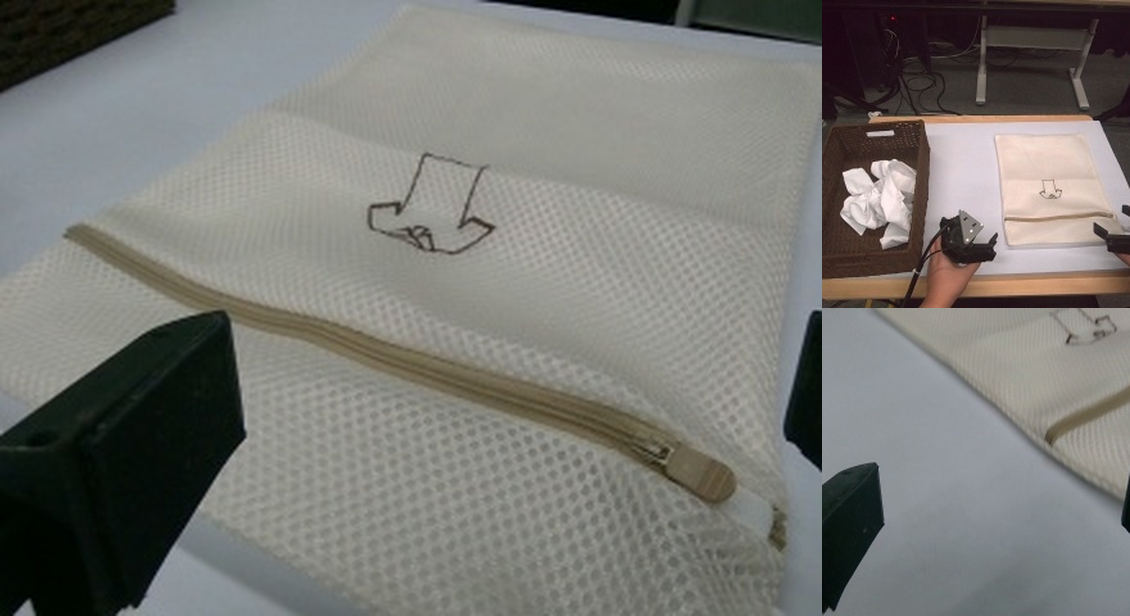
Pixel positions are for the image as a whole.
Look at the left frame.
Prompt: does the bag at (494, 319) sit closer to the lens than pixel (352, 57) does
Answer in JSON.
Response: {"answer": true}

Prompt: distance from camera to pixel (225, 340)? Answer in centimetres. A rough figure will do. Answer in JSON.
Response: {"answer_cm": 9}

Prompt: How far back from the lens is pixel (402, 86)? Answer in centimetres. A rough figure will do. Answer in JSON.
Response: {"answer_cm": 35}

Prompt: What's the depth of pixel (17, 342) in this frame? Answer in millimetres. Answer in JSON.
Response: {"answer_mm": 223}

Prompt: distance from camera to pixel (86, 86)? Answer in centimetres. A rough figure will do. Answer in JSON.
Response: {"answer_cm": 40}

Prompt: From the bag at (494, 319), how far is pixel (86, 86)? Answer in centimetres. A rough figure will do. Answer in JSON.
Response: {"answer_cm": 35}

